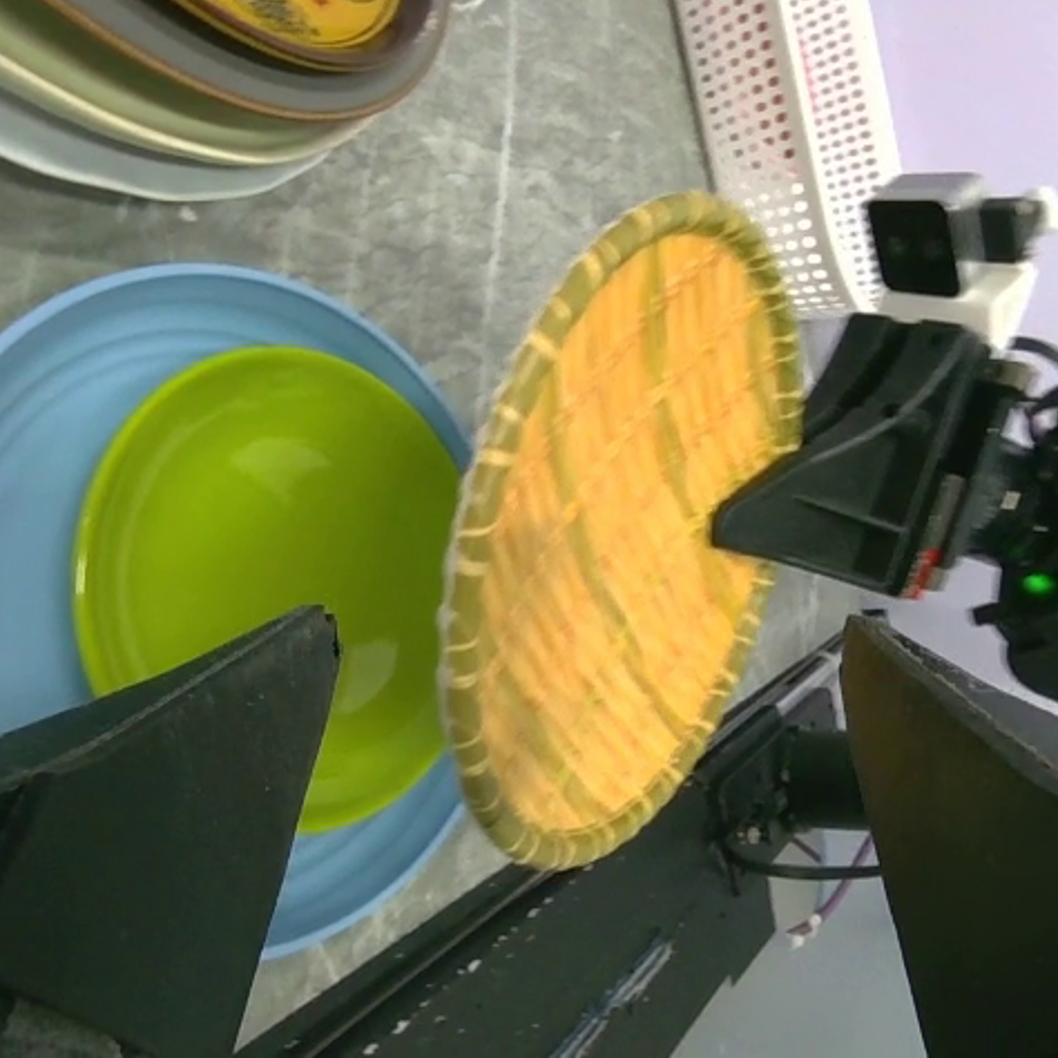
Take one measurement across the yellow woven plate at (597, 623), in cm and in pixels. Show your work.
True size ≈ 16.1 cm
Edges: (550, 866), (683, 194)
Size in the image = √((683 - 550)² + (866 - 194)²) = 685 px
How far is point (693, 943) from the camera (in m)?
0.463
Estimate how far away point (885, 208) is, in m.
0.335
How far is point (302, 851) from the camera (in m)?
0.267
